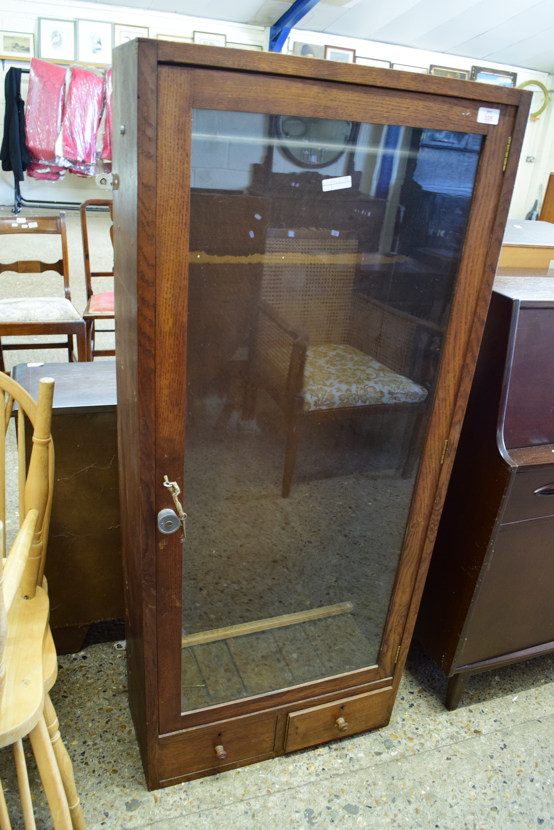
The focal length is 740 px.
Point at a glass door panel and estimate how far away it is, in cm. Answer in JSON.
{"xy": [306, 383], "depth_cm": 132.0}
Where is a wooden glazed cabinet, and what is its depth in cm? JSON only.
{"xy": [259, 388], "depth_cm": 128.7}
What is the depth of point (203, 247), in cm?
113.1
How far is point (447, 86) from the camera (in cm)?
115.0
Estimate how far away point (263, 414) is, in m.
1.31
